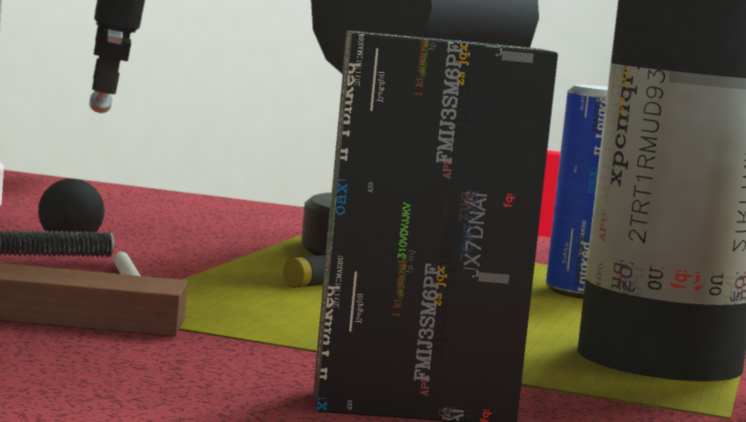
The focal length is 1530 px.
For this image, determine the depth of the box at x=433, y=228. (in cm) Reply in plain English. About 64.9 cm.
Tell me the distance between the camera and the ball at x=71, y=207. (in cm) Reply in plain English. It's roughly 98.2 cm from the lens.
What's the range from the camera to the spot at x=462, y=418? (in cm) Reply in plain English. Roughly 66.2 cm from the viewpoint.
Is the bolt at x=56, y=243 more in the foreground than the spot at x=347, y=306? No.
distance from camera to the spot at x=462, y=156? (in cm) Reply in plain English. It's roughly 64.6 cm from the lens.
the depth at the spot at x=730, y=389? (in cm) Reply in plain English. The camera is 76.9 cm from the spot at x=730, y=389.
